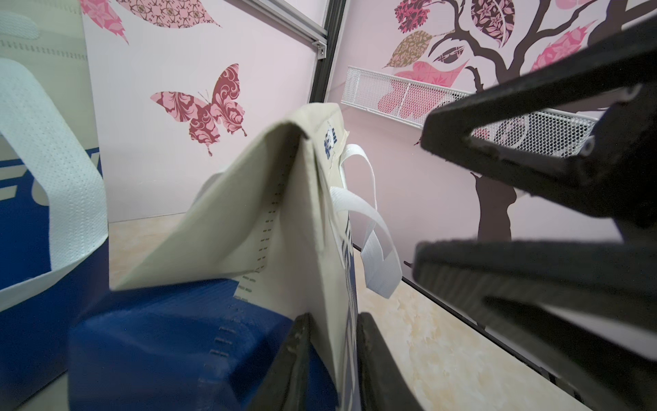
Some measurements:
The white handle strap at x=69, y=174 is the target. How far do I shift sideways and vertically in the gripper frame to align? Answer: 13.8 cm to the left / 4.3 cm up.
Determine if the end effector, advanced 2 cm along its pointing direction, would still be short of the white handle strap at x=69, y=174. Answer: Yes.
